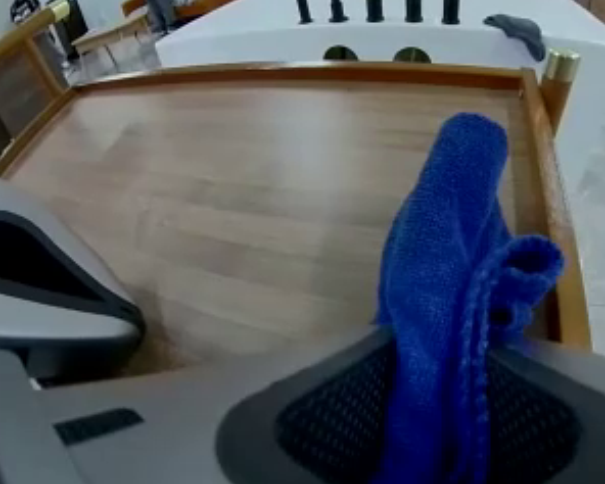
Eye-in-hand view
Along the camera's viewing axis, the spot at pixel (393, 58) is 686 millimetres out.
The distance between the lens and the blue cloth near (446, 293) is 85 millimetres.
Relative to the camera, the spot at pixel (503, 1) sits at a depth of 658 millimetres.
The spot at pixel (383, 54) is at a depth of 690 millimetres.
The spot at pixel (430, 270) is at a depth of 88 millimetres.
